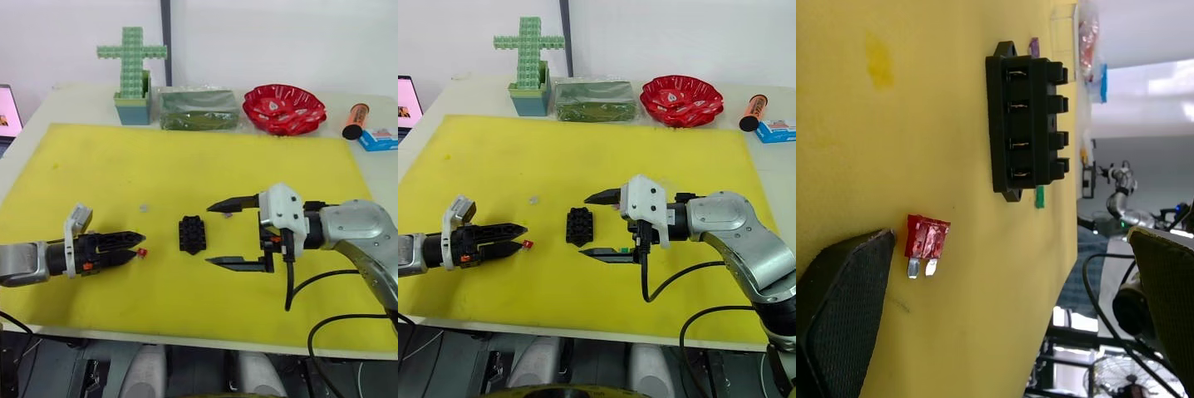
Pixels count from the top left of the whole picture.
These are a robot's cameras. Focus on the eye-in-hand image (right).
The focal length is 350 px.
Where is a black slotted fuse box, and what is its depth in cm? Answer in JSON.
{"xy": [1028, 124], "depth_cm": 16.9}
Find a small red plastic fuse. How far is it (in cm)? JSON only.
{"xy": [927, 241], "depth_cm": 10.5}
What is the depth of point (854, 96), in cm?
8.3
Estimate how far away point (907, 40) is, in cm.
10.2
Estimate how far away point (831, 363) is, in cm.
6.2
